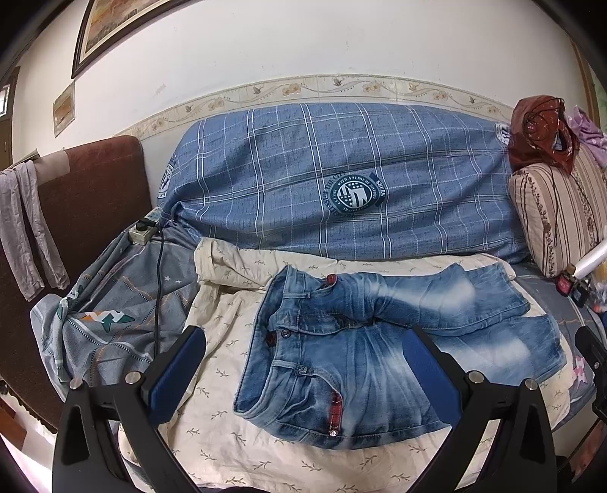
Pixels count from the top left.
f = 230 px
Which is the closer of the two, the blue plaid cover near (342,182) or the cream leaf-print sheet near (228,436)? -> the cream leaf-print sheet
Which is the closer of the two, the surface at (260,355) or the power strip near (146,228)? -> the surface at (260,355)
Which is the closer of the two, the surface at (334,101) or the surface at (193,242)? -> the surface at (193,242)
Which is the closer of the two, the surface at (478,332) or the surface at (186,200)? -> the surface at (478,332)
Which is the closer of the two, the surface at (424,79) or the surface at (199,407)? -> the surface at (199,407)
Measure the power strip near (146,228) to the cream leaf-print sheet near (228,436), straight line. Answer in inches. -> 22.2in
Please determine how far apart the surface at (186,200) and the blue plaid cover near (342,182) are. Answer in inches. -> 16.8in
